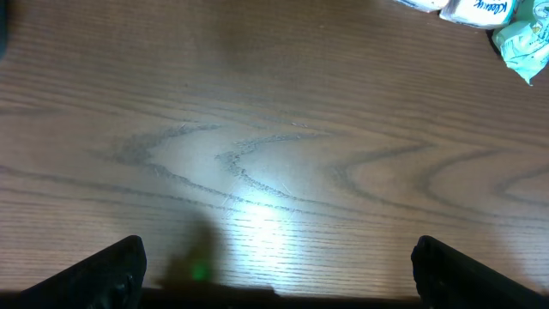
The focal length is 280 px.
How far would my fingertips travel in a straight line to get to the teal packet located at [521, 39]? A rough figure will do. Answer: 30 cm
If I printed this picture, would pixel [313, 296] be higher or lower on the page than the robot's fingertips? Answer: lower
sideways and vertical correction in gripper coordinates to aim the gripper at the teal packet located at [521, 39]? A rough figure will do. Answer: right: 22 cm and up: 6 cm
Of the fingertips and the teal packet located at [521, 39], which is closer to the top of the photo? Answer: the teal packet located at [521, 39]
